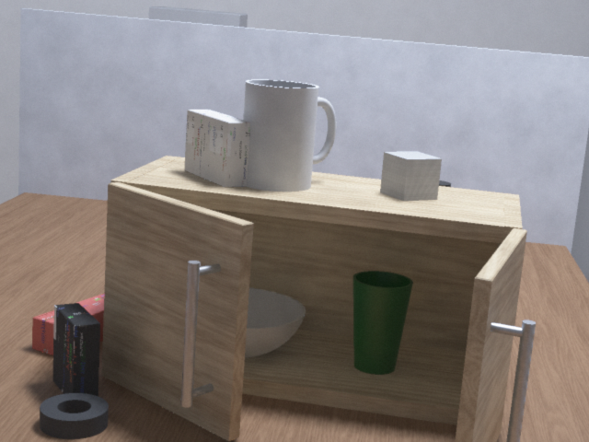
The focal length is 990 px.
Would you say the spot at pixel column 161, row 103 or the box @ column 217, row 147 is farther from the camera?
The spot at pixel column 161, row 103
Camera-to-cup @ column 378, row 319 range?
~108cm
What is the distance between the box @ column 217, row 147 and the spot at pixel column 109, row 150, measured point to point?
~89cm
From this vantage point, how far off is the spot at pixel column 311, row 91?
~104cm
